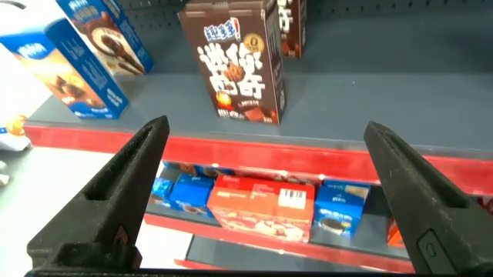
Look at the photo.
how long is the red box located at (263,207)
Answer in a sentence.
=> Tip to tip, the red box located at (263,207) measures about 236 mm.
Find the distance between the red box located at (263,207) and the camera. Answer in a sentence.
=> In this image, the depth of the red box located at (263,207) is roughly 554 mm.
